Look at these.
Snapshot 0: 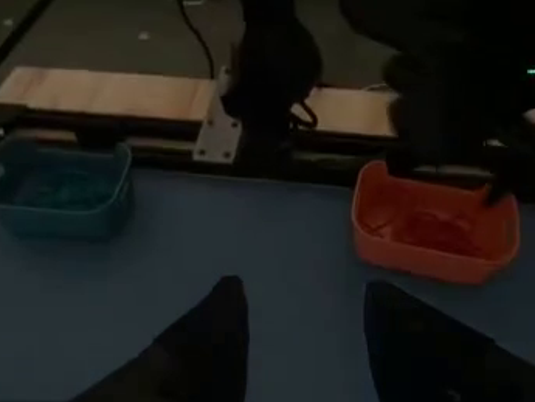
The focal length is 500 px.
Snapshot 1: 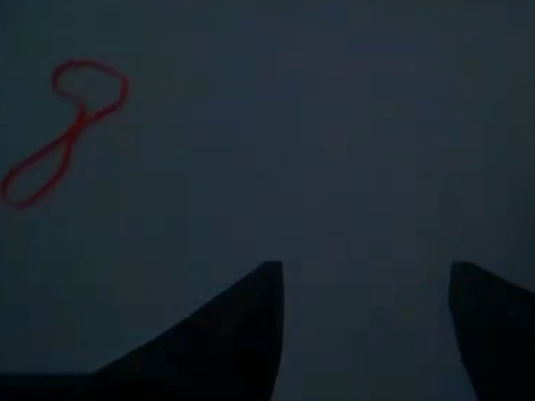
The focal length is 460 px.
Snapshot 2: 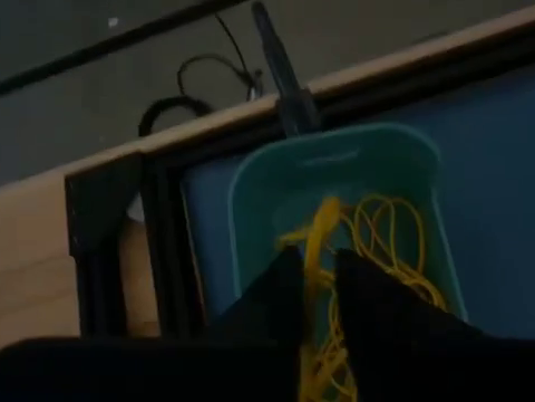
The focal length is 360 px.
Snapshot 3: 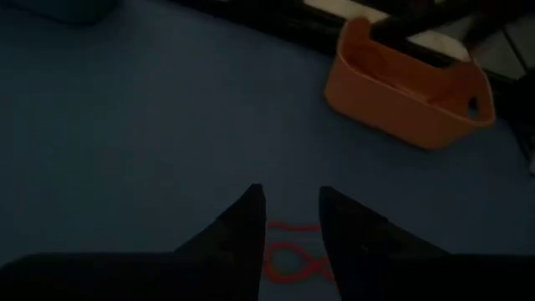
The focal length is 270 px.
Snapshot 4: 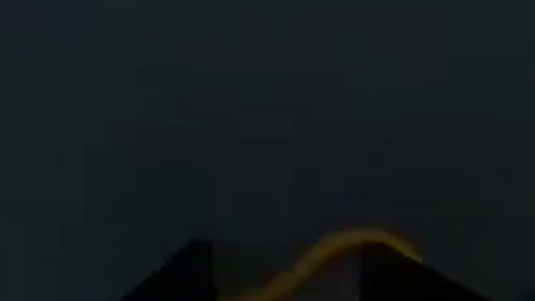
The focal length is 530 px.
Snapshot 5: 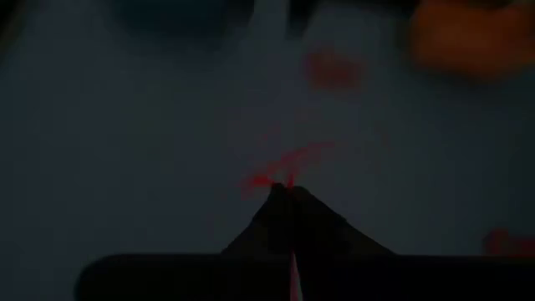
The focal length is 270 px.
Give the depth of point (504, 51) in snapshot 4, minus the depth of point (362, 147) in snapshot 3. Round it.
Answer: -0.16 m
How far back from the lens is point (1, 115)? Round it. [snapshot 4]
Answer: Approximately 0.11 m
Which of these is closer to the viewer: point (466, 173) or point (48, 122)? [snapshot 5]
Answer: Point (48, 122)
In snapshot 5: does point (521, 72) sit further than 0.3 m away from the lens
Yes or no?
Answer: Yes
